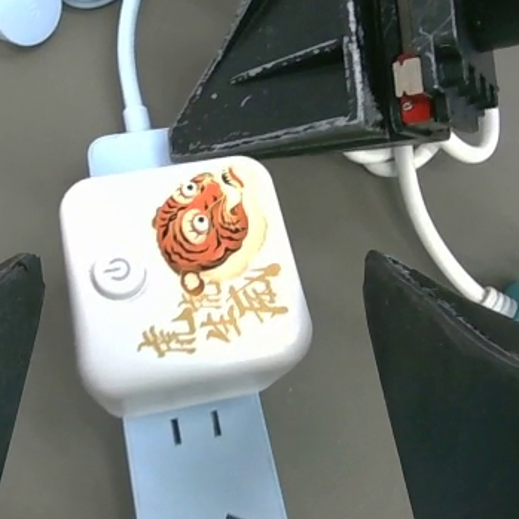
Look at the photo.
1. If a sideways scanning beam hits the round pale blue wall plug at column 18, row 2 after the white square plug at column 186, row 286, is it travelling toward the left or right?
left
2. Told to pick the object farther right in the photo, which should the robot choose: the pale blue power strip or the round pale blue wall plug at column 18, row 2?
the pale blue power strip
3. Suppose you tipped the photo onto its side so its top edge faced right. Which of the pale blue power strip or the round pale blue wall plug at column 18, row 2 would sit nearer the left edge?
the pale blue power strip
4. If pixel size alone were used to judge real size, would that method underestimate or overestimate the round pale blue wall plug at column 18, row 2 relative to the pale blue power strip?
underestimate
5. Of the round pale blue wall plug at column 18, row 2 and the pale blue power strip, is the round pale blue wall plug at column 18, row 2 the one that isn't nearer the camera?
yes
